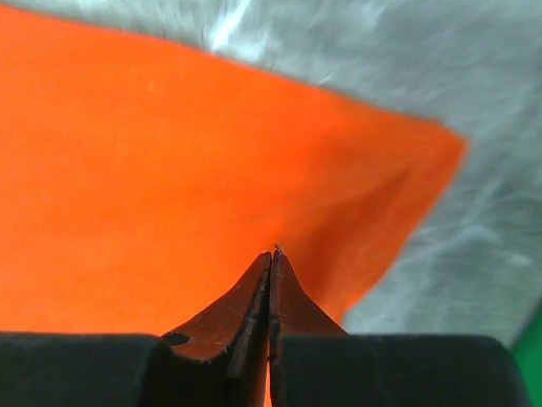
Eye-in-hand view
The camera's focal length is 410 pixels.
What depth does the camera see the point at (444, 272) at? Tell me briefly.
Approximately 17.5 cm.
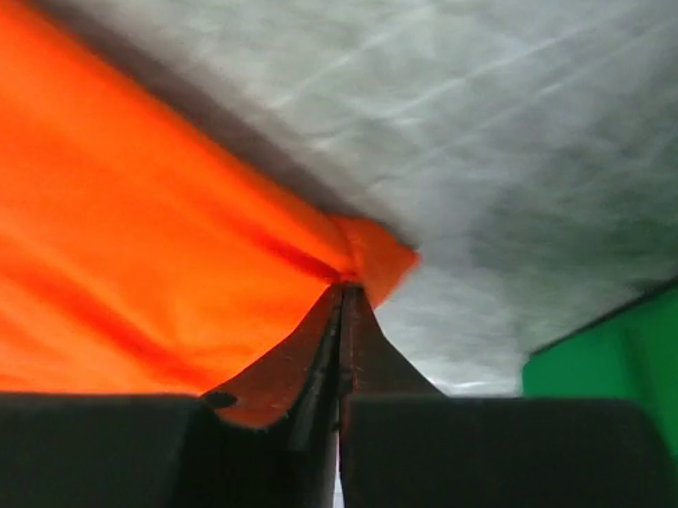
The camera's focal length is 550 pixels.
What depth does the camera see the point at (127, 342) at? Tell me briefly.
Approximately 18.6 cm.
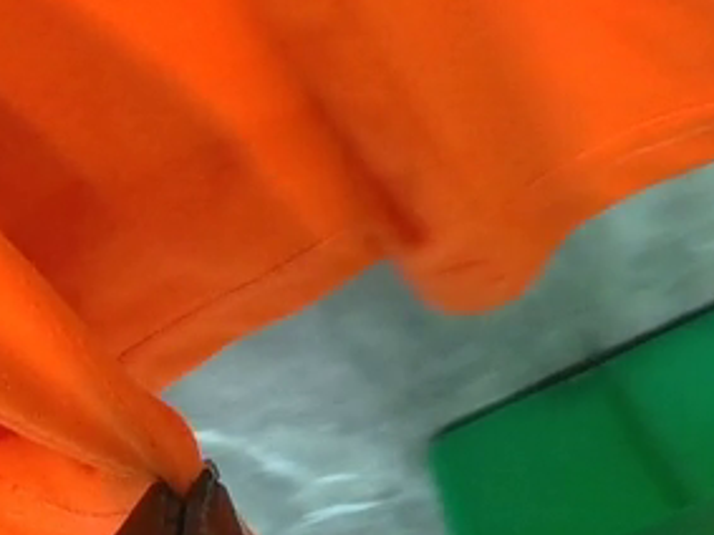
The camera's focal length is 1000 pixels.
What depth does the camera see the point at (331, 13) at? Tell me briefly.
Approximately 16.2 cm.
